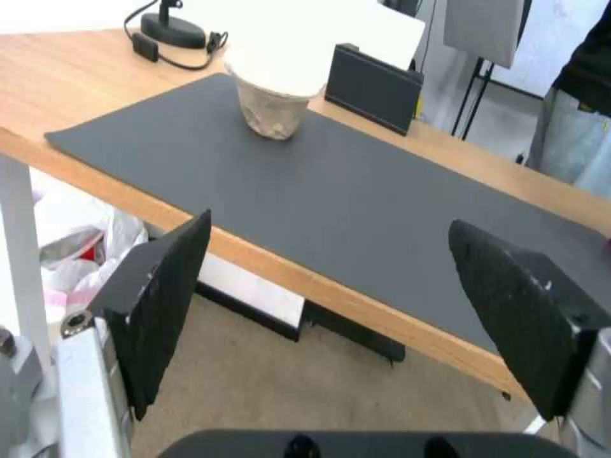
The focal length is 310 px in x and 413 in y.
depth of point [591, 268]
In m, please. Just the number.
0.447
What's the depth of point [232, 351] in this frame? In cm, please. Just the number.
115.8
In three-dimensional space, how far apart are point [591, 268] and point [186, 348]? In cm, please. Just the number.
111.8
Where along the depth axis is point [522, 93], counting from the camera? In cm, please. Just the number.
257.2
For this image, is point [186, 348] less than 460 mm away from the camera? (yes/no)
no
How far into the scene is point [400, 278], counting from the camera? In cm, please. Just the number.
31.5
